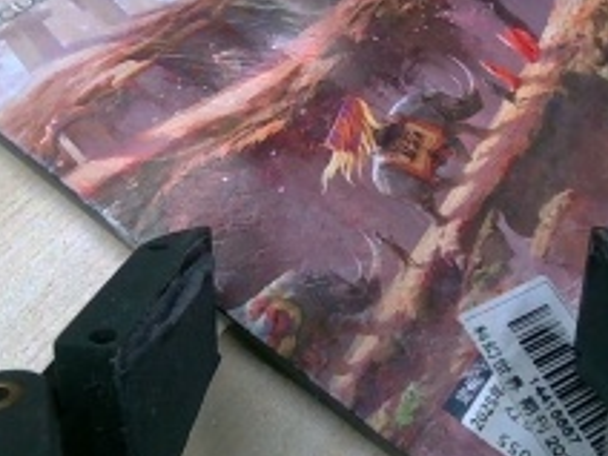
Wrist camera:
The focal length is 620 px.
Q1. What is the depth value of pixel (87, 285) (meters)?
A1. 0.132 m

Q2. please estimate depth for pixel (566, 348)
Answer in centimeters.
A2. 12.9 cm

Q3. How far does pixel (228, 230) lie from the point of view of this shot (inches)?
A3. 5.5 in

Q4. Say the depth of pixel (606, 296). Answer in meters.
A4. 0.092 m

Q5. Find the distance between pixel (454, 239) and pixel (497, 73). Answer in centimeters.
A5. 5.3 cm

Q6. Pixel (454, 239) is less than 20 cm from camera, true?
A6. yep

